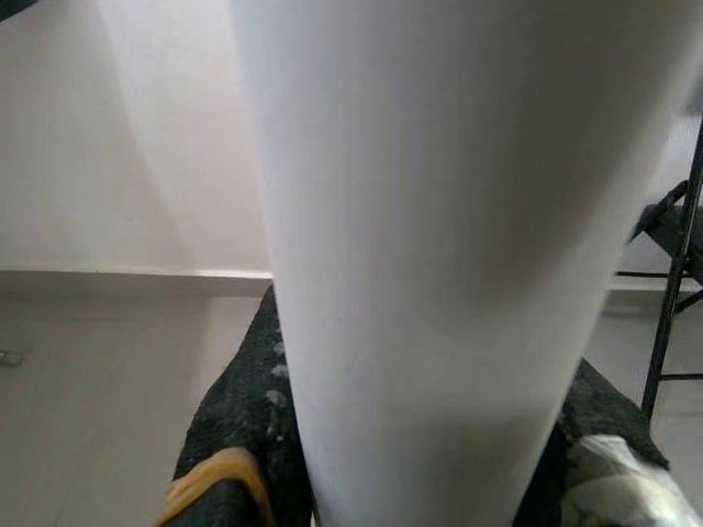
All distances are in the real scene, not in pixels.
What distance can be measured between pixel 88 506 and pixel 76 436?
134 mm

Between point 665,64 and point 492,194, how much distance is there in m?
0.020

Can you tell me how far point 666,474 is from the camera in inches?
2.49

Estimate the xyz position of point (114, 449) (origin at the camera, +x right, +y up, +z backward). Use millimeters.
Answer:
(-454, -360, -847)

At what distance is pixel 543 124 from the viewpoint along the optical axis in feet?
0.140

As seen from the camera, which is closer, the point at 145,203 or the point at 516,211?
the point at 516,211

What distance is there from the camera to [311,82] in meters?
0.044

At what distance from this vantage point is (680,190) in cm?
86.9

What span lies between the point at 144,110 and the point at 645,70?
0.941 metres

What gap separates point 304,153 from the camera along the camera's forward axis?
4.8 centimetres

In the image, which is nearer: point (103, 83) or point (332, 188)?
point (332, 188)

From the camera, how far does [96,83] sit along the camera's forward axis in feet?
2.681

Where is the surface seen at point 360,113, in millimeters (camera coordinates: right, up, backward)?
(1, 15, -44)

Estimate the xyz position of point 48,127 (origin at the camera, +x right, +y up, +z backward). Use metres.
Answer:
(-0.582, 0.259, -0.846)

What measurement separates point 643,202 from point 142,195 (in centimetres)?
101.2

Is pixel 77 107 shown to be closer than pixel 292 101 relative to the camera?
No

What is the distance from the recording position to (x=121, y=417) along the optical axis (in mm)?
885

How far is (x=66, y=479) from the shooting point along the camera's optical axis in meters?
0.813

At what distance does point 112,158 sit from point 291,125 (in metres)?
0.978

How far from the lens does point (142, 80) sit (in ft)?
2.673
